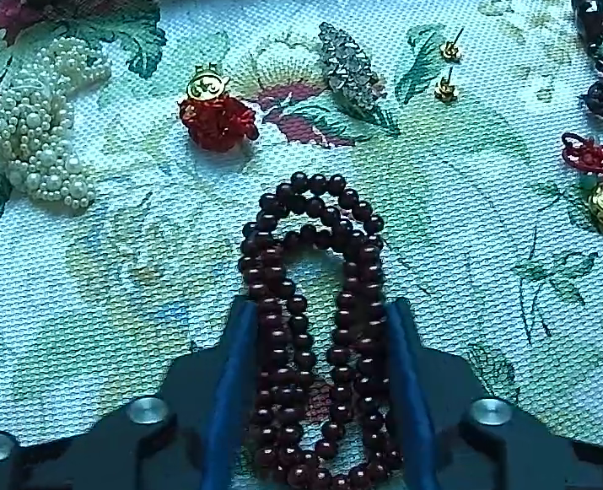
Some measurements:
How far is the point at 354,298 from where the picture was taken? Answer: Along the camera's viewing axis, the point at 354,298 is 129mm out.
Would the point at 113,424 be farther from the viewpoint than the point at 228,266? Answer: Nope.
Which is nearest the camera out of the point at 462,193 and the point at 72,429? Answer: Of the point at 462,193 and the point at 72,429, nearest the camera position is the point at 72,429.
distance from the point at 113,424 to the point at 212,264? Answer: Going straight from the point at 113,424 to the point at 212,264 covers 68mm.
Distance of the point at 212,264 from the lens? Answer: The distance from the camera to the point at 212,264 is 140mm.
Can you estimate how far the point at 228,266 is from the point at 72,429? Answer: The real-world distance between the point at 72,429 and the point at 228,266 is approximately 61mm.
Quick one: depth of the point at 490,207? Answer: Measured from the camera, the point at 490,207 is 145mm away.
